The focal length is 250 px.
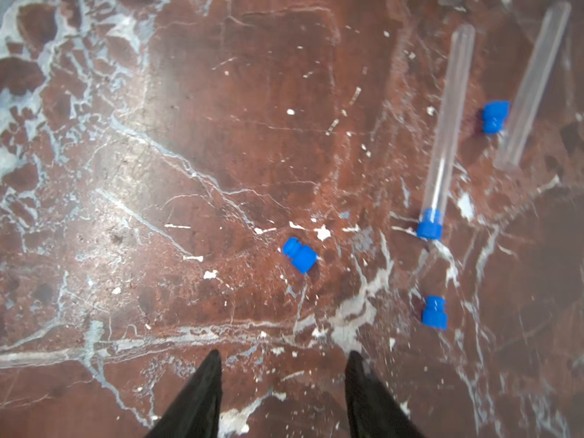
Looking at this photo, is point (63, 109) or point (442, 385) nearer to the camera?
point (63, 109)

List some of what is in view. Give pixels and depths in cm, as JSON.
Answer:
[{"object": "capped tube", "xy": [447, 125], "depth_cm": 20.2}, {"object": "bare tube", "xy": [531, 86], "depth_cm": 22.5}, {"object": "seated stopper", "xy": [429, 227], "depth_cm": 18.4}]

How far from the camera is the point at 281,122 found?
172mm

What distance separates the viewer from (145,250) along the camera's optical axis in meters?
0.15

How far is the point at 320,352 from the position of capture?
176mm

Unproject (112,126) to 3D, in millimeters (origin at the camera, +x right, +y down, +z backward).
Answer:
(-110, -53, -147)

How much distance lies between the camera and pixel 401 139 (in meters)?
0.19

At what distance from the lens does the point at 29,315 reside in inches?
5.29

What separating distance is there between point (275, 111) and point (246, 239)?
0.09 m

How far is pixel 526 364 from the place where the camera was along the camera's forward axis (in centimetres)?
22.0

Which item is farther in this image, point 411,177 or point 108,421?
point 411,177

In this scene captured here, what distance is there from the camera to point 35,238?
13.6 cm

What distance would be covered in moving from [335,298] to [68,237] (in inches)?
6.84

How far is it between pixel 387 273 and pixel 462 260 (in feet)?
0.23

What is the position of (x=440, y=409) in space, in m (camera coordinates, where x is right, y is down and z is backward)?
(0.117, 0.140, -0.198)

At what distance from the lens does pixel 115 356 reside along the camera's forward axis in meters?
0.14

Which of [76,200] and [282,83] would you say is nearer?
[76,200]

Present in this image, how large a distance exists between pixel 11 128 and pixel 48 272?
7.9 cm
